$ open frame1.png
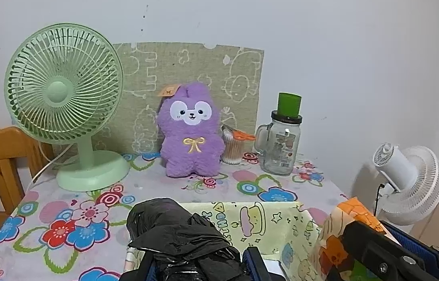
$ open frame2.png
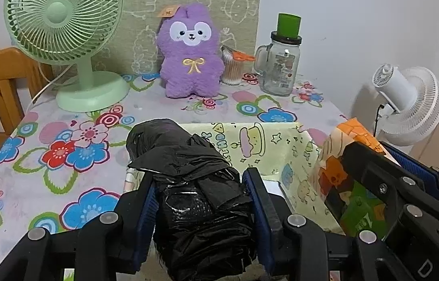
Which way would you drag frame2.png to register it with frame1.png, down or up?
down
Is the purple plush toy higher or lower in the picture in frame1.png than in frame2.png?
lower
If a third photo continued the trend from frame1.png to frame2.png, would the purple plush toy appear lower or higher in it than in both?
higher
